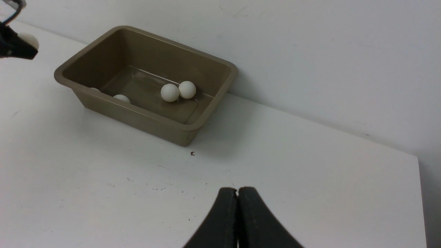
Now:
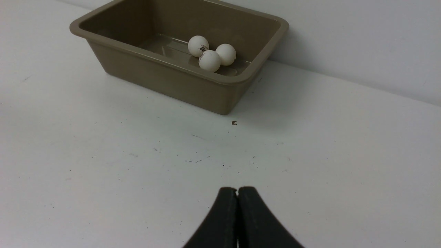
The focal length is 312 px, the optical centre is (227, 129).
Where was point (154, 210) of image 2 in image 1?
[129, 231]
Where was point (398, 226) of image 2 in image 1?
[306, 236]
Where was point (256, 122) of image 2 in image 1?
[210, 152]
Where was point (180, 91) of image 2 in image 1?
[148, 128]
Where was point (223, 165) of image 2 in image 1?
[182, 191]
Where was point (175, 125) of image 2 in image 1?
[144, 157]
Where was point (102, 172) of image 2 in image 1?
[88, 201]
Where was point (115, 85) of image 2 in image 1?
[93, 120]
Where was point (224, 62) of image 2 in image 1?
[186, 97]
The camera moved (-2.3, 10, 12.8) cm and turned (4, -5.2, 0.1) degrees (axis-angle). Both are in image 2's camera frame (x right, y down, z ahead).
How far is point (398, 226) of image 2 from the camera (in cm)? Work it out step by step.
Match in image 1: (306, 236)
Lens distortion: small
With the camera's turn undone = (306, 236) rotated by (-4, 5.2, -0.1) degrees = (340, 264)
Disparity in x = 340 - 398 = -58 px
Pixels from centre = 340 - 227 = 113 px
Depth = (focal length * move right - pixels from centre * move ahead) / disparity = (312 * (-2.3) - 113 * 12.8) / (-58) = (-717.6 - 1446.4) / (-58) = -2164 / (-58) = 37.3 cm
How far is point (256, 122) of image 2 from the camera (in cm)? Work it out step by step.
Match in image 1: (210, 152)
Lens distortion: small
With the camera's turn undone = (210, 152) rotated by (-4, 5.2, -0.1) degrees = (238, 174)
Disparity in y = 174 - 122 = 52 px
Pixels from centre = 174 - 129 = 45 px
Depth = (focal length * move down - pixels from centre * move ahead) / disparity = (312 * 10 - 45 * 12.8) / 52 = (3120 - 576) / 52 = 2544 / 52 = 48.9 cm
